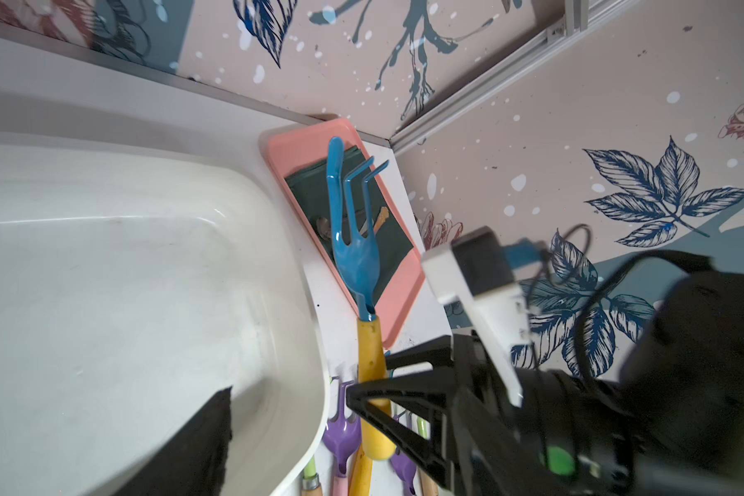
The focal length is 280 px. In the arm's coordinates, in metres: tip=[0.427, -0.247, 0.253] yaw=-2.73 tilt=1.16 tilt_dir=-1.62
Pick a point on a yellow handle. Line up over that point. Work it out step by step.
Yellow handle: at (379, 448)
Where the gripper would land: (151, 402)
Gap right in the picture ≈ 0.120 m
Gap up in the picture ≈ -0.028 m
Picture right, in the arm's axes = (cos(yaw), sin(yaw)) = (cos(-2.73), sin(-2.73)) = (-0.916, -0.400)
Picture up, in the arm's axes = (-sin(yaw), cos(yaw)) = (0.400, -0.916)
Move = gap right × picture right + gap up × picture up = 0.120 × (-0.916, -0.400) + (-0.028) × (0.400, -0.916) = (-0.121, -0.022) m
New position = tip + move = (0.427, -0.247) + (-0.121, -0.022) = (0.306, -0.269) m
Distance to move = √((-0.121)² + (-0.022)²) = 0.123 m
Lined up to begin with (within 0.02 m)? 0.123 ≥ 0.02, so no
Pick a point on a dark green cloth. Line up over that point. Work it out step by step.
Dark green cloth: at (307, 183)
Where the gripper would land: (151, 402)
Gap right in the picture ≈ 0.136 m
Gap up in the picture ≈ 0.295 m
Picture right, in the arm's axes = (cos(yaw), sin(yaw)) = (cos(-2.73), sin(-2.73)) = (-0.916, -0.400)
Picture up, in the arm's axes = (-sin(yaw), cos(yaw)) = (0.400, -0.916)
Move = gap right × picture right + gap up × picture up = 0.136 × (-0.916, -0.400) + 0.295 × (0.400, -0.916) = (-0.007, -0.325) m
New position = tip + move = (0.427, -0.247) + (-0.007, -0.325) = (0.420, -0.572) m
Distance to move = √((-0.007)² + (-0.325)²) = 0.325 m
Lined up to begin with (within 0.02 m)? 0.325 ≥ 0.02, so no
